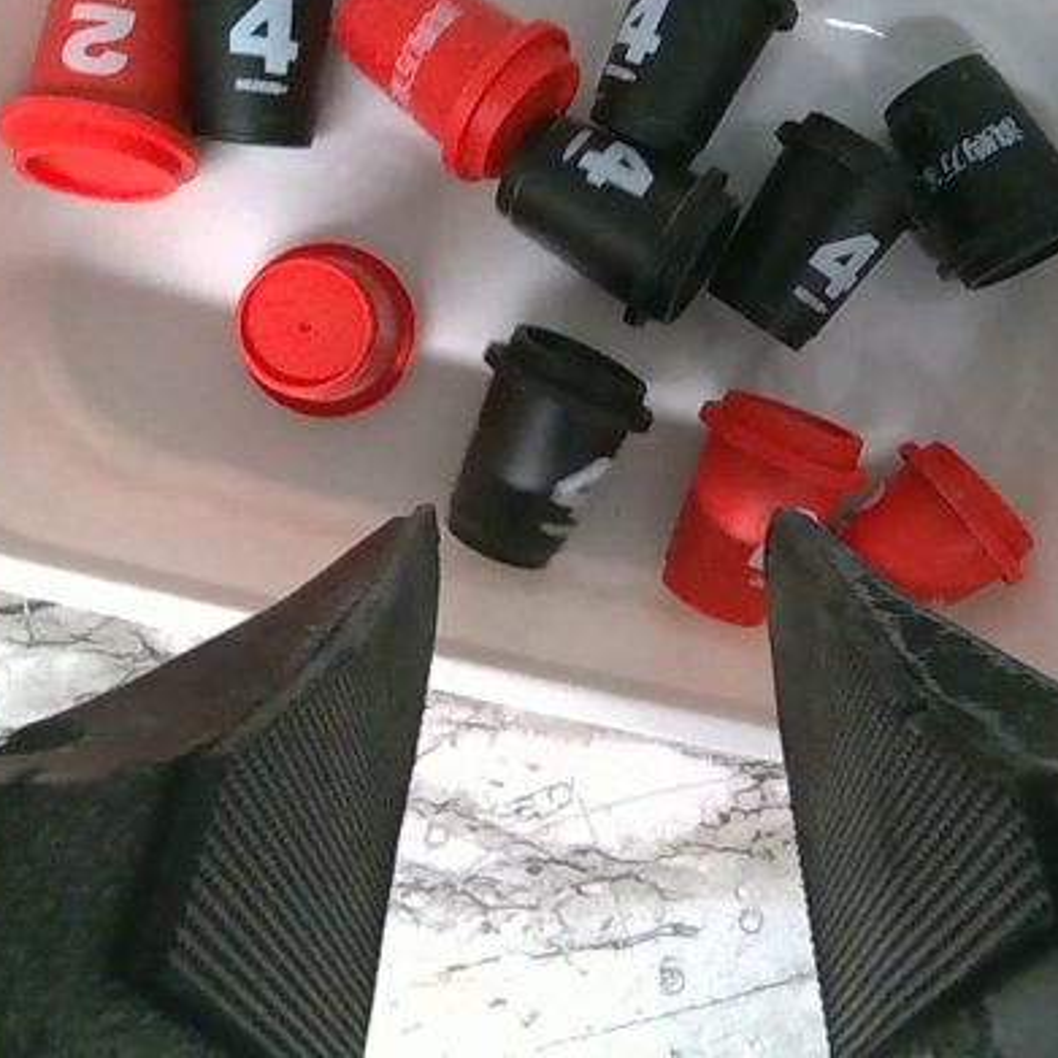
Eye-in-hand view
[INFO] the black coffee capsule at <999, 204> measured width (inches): 1.2
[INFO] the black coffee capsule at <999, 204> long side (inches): 1.8
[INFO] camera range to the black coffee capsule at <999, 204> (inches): 8.3
